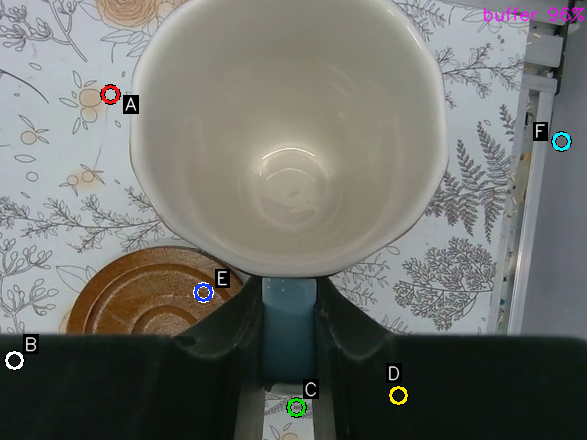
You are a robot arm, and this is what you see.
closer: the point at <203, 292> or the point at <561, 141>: the point at <203, 292>
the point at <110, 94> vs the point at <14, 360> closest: the point at <14, 360>
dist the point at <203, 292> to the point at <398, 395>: 19 centimeters
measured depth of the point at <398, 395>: 3 centimeters
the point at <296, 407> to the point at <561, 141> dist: 26 centimeters
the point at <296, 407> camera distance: 23 centimeters
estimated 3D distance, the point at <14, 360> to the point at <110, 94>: 22 centimeters
